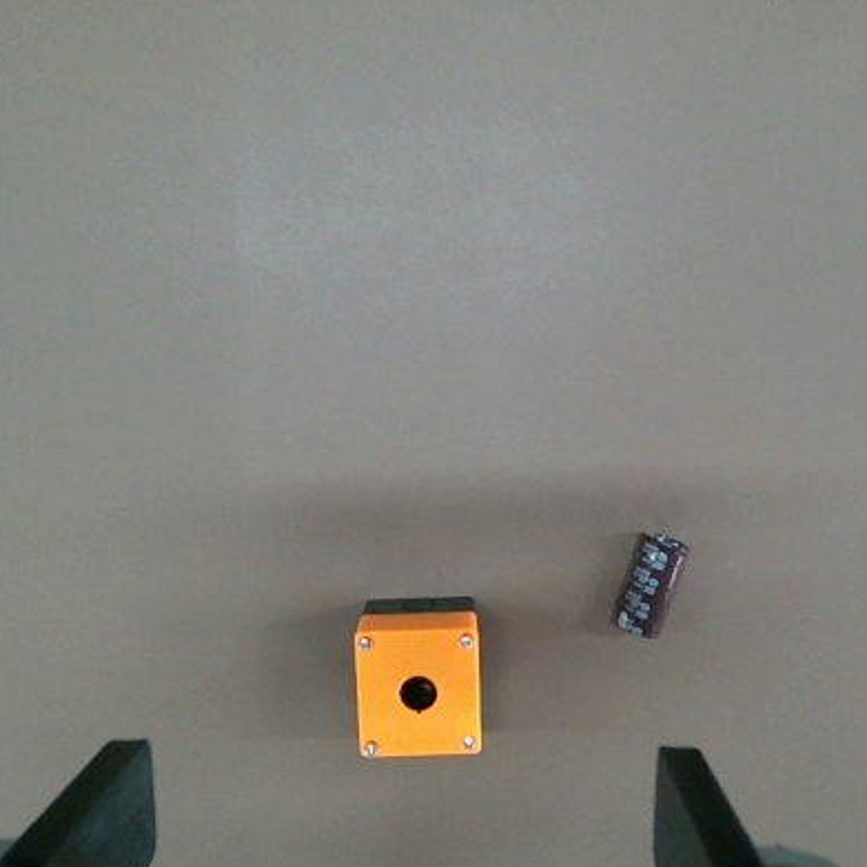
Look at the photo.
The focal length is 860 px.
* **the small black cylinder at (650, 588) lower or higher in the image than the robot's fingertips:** higher
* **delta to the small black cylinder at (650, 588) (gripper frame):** right 0.128 m, then down 0.066 m, then forward 0.367 m
